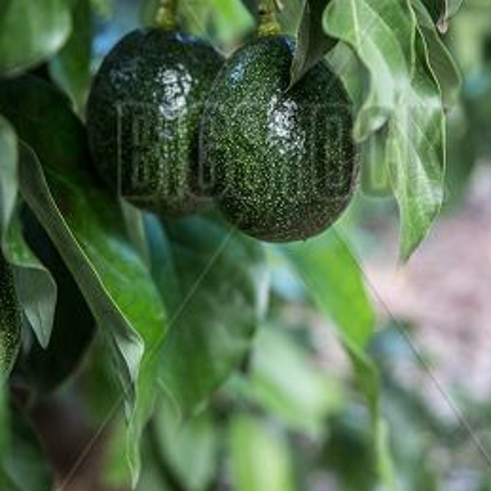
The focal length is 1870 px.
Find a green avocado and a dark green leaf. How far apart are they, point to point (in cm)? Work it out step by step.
Green avocado: at (279, 143), depth ≈ 89.2 cm
Dark green leaf: at (368, 12), depth ≈ 80.4 cm
Difference in the image plane ≈ 6.7 cm
Depth difference = 89.2 − 80.4 = 8.8 cm
Total distance = √(difference in the image plane² + depth difference²) = √(6.7² + 8.8²) = 11.1 cm
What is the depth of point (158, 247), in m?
1.128
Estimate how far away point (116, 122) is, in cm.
98.5
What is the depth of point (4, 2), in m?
0.701
